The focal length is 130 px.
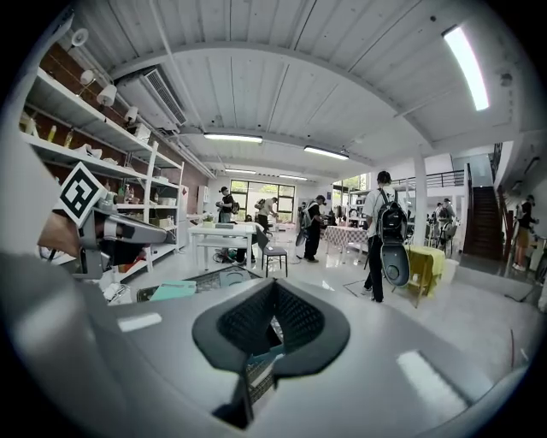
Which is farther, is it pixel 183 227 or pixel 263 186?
pixel 263 186

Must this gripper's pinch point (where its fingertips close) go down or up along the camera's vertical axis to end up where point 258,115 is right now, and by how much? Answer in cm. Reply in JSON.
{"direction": "up", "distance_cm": 197.1}

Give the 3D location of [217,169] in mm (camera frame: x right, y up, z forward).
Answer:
(-2239, 1737, 4522)

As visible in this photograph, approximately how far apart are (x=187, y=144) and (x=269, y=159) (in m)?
2.680

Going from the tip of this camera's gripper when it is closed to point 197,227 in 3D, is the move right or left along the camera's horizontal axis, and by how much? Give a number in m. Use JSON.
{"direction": "left", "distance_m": 1.000}

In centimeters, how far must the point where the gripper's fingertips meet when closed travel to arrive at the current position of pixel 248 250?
154.7

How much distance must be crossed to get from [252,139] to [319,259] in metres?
2.974

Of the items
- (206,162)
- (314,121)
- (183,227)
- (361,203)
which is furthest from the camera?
(206,162)

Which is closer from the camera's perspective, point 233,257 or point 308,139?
point 233,257

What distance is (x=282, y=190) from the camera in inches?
189.93

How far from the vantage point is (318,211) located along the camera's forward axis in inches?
99.47

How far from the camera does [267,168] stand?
4538 mm

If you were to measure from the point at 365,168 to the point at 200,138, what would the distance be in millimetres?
5069

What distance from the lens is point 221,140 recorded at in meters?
3.035

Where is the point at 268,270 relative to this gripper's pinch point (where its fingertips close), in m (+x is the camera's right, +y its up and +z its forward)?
(-0.119, -0.915, 2.022)

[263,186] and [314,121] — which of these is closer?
[314,121]

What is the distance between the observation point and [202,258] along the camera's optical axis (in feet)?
7.520

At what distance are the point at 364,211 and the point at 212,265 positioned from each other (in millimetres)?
2480

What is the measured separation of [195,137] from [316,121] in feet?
9.770

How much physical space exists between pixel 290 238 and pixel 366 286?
3.422 meters

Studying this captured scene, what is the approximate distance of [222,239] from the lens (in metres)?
1.867

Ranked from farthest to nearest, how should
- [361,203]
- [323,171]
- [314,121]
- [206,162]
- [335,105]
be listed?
[323,171], [206,162], [361,203], [314,121], [335,105]

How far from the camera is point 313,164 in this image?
4.327 meters

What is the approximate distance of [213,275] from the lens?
2.238ft

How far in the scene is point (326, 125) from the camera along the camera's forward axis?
2201 millimetres

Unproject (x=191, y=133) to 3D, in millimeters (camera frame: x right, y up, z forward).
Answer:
(-1908, 1826, 2291)

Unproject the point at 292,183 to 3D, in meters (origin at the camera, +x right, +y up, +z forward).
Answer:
(0.649, 1.233, 4.890)
